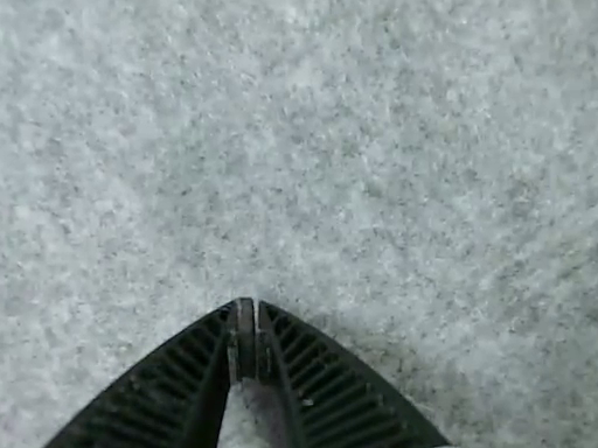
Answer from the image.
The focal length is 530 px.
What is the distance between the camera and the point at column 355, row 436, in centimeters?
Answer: 8.7 cm
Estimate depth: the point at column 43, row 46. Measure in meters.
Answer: 0.147 m
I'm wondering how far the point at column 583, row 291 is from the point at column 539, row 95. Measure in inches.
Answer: 1.8 in
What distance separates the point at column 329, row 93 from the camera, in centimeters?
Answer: 13.4 cm
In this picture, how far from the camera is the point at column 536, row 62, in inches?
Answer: 5.0 in
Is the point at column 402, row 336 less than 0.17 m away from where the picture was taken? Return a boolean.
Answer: True
